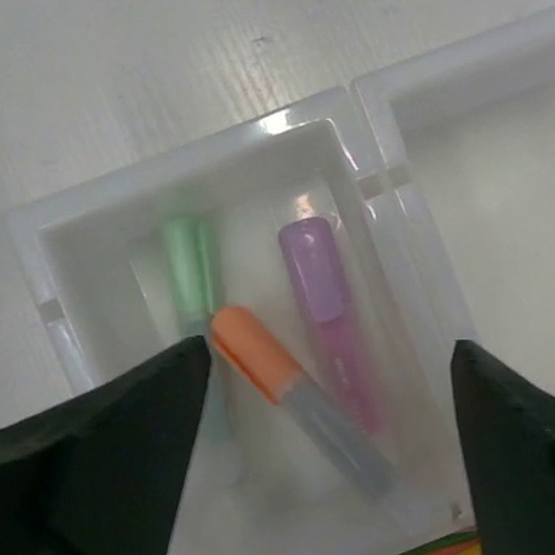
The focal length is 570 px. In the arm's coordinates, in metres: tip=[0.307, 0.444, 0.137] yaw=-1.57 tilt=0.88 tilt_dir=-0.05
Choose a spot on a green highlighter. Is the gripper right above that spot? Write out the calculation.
Green highlighter: at (187, 239)
Going straight down, the gripper lands at: (322, 325)
Gap right in the picture: about -0.058 m
Gap up in the picture: about 0.037 m
Picture right, in the arm's axes = (cos(yaw), sin(yaw)) = (cos(-1.57), sin(-1.57)) = (0.001, -1.000)
Picture up, in the arm's axes = (-sin(yaw), cos(yaw)) = (1.000, 0.001)
Move = gap right * picture right + gap up * picture up = -0.058 * (0.001, -1.000) + 0.037 * (1.000, 0.001) = (0.037, 0.058) m
New position = tip + move = (0.307, 0.444) + (0.037, 0.058) = (0.344, 0.502) m
Distance to move = sqrt(0.037^2 + 0.058^2) = 0.069 m
Lined up (within 0.02 m)? 0.069 >= 0.02, so no
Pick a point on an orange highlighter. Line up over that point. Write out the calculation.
Orange highlighter: at (242, 340)
Going straight down, the gripper lands at: (322, 325)
Gap right in the picture: about -0.034 m
Gap up in the picture: about -0.006 m
Picture right, in the arm's axes = (cos(yaw), sin(yaw)) = (cos(-1.57), sin(-1.57)) = (0.001, -1.000)
Picture up, in the arm's axes = (-sin(yaw), cos(yaw)) = (1.000, 0.001)
Move = gap right * picture right + gap up * picture up = -0.034 * (0.001, -1.000) + (-0.006) * (1.000, 0.001) = (-0.006, 0.034) m
New position = tip + move = (0.307, 0.444) + (-0.006, 0.034) = (0.301, 0.478) m
Distance to move = sqrt((-0.006)^2 + 0.034^2) = 0.035 m
Lined up to begin with (within 0.02 m)? 0.035 >= 0.02, so no
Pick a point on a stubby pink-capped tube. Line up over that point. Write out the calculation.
Stubby pink-capped tube: at (305, 240)
Going straight down, the gripper lands at: (322, 325)
Gap right in the picture: about -0.008 m
Gap up in the picture: about 0.036 m
Picture right, in the arm's axes = (cos(yaw), sin(yaw)) = (cos(-1.57), sin(-1.57)) = (0.001, -1.000)
Picture up, in the arm's axes = (-sin(yaw), cos(yaw)) = (1.000, 0.001)
Move = gap right * picture right + gap up * picture up = -0.008 * (0.001, -1.000) + 0.036 * (1.000, 0.001) = (0.036, 0.008) m
New position = tip + move = (0.307, 0.444) + (0.036, 0.008) = (0.343, 0.452) m
Distance to move = sqrt(0.036^2 + 0.008^2) = 0.037 m
Lined up to begin with (within 0.02 m)? 0.037 >= 0.02, so no
